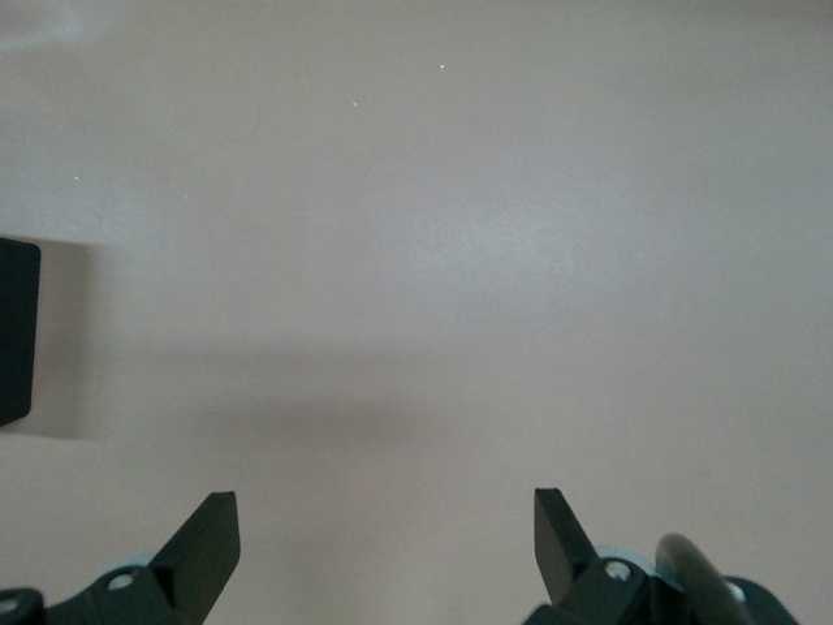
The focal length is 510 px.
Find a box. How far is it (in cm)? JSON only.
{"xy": [14, 332], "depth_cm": 60.4}
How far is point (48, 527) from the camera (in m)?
0.656
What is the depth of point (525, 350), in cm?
62.7
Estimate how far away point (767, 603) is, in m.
0.092
